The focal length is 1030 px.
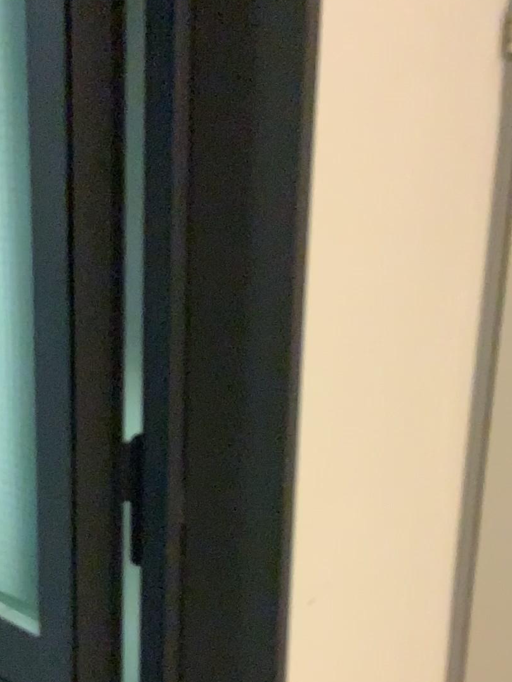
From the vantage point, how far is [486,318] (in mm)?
1575

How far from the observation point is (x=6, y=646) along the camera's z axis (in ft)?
3.84

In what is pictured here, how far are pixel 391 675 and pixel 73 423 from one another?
71 centimetres

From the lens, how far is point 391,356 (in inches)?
51.4

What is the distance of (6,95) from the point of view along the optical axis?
106 cm

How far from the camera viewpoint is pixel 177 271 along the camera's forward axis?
98cm

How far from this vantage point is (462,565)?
5.43ft

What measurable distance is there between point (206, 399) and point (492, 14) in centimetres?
76

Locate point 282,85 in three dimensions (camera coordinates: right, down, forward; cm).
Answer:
(2, -22, 91)

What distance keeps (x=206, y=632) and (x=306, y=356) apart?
0.30 m

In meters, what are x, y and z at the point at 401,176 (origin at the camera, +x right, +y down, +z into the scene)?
(0.17, -0.19, 1.24)

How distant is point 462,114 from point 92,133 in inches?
22.5

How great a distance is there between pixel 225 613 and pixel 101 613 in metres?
0.17

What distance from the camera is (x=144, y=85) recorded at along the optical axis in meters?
0.97

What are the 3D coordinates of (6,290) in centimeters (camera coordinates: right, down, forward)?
(-27, -5, 110)

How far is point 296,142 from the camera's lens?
913mm

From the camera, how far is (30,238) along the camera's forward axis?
1050 mm
